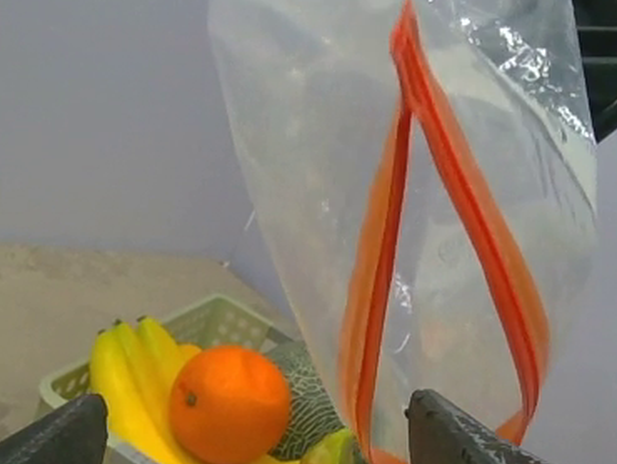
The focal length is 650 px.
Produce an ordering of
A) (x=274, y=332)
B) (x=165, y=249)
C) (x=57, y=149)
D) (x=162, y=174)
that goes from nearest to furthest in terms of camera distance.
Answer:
(x=274, y=332) < (x=57, y=149) < (x=162, y=174) < (x=165, y=249)

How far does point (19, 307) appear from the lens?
0.599m

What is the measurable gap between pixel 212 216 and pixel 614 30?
0.721 metres

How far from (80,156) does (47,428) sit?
2.219ft

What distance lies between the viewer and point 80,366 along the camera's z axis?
40.7 cm

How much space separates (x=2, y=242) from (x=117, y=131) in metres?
0.182

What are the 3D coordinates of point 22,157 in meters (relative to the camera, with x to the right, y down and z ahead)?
(-0.305, -0.079, 0.691)

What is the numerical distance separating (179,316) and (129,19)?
34.7 cm

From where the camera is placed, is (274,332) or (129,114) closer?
(274,332)

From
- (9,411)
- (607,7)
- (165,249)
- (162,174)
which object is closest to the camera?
(607,7)

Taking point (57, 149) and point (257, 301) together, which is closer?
point (57, 149)

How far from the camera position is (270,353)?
0.492m

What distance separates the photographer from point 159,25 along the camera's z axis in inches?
29.19

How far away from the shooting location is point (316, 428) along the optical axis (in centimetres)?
44.1

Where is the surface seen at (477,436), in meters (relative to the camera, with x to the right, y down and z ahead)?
(0.030, 0.036, 0.111)

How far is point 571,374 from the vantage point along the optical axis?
0.747 m

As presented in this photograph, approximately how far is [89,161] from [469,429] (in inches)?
27.97

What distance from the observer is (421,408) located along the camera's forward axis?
137mm

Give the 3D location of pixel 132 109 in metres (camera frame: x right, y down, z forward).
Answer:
(-0.206, -0.142, 0.768)

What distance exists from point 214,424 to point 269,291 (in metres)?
0.613

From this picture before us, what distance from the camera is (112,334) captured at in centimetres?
41.9

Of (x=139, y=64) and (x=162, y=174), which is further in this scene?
(x=162, y=174)

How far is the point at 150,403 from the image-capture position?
1.338ft
